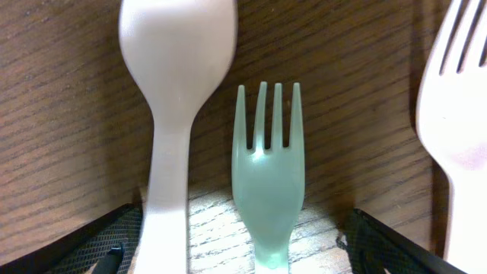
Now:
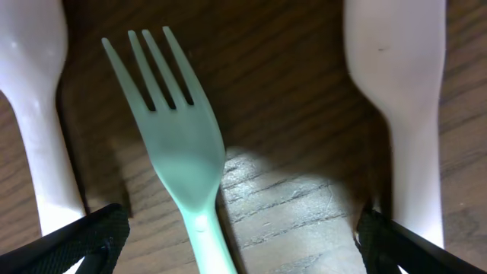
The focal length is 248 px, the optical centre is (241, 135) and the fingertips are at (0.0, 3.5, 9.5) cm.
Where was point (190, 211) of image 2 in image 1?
[264, 248]
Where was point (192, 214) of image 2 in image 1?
[265, 250]
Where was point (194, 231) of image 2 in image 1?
[265, 269]
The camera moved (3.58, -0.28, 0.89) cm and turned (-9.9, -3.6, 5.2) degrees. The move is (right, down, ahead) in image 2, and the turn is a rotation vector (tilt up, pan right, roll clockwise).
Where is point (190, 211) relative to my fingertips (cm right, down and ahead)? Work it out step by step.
Match in image 1: (264, 248)
Lens distortion: small
Corrected for the turn = (264, 248) rotated by (9.9, 3.6, -5.2) degrees = (286, 197)
Disparity in x = 286 − 190 = 96 px
Pixels from centre = 286 − 241 = 45 px
Depth = (focal length × move right − pixels from centre × move ahead) / disparity = (248 × 3.58 − 45 × 0.89) / 96 = (887.84 − 40.05) / 96 = 847.79 / 96 = 8.8 cm
Right of the camera = (x − centre x) × depth / focal length = (190 − 241) × 8.8 / 248 = -1.8 cm
Down from the camera = (y − centre y) × depth / focal length = (211 − 135) × 8.8 / 248 = 2.7 cm
Offset = (right, down, depth) − fingertips = (-1.8, 2.7, 8.8) − (0.0, 3.5, 9.5) = (-1.8, -0.8, -0.7) cm
Between the fingers? yes
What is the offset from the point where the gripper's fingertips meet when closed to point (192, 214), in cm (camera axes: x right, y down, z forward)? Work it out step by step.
Match in image 1: (265, 250)
Lens distortion: small
Corrected for the turn = (265, 250) rotated by (9.9, 3.6, -5.2) degrees = (287, 199)
Disparity in x = 287 − 192 = 95 px
Pixels from centre = 287 − 241 = 46 px
Depth = (focal length × move right − pixels from centre × move ahead) / disparity = (248 × 3.58 − 46 × 0.89) / 95 = (887.84 − 40.94) / 95 = 846.9 / 95 = 8.9 cm
Right of the camera = (x − centre x) × depth / focal length = (192 − 241) × 8.9 / 248 = -1.8 cm
Down from the camera = (y − centre y) × depth / focal length = (214 − 135) × 8.9 / 248 = 2.8 cm
Offset = (right, down, depth) − fingertips = (-1.8, 2.8, 8.9) − (0.0, 3.5, 9.5) = (-1.8, -0.7, -0.6) cm
Between the fingers? yes
